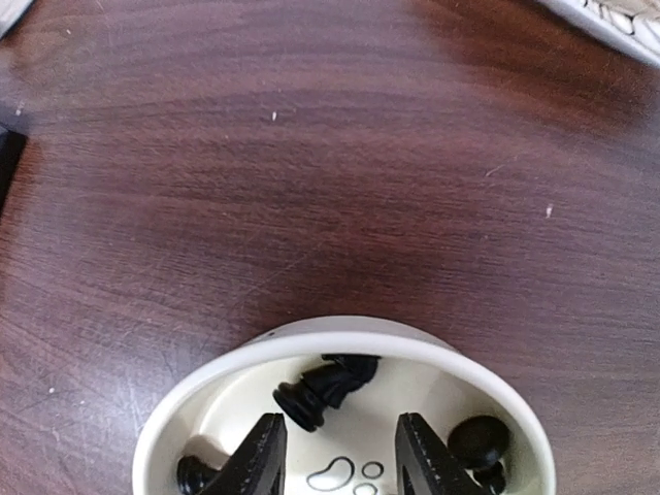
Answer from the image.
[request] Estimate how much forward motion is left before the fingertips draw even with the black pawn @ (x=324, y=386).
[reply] 13mm
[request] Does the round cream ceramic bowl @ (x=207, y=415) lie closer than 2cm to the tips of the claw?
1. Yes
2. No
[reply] 2
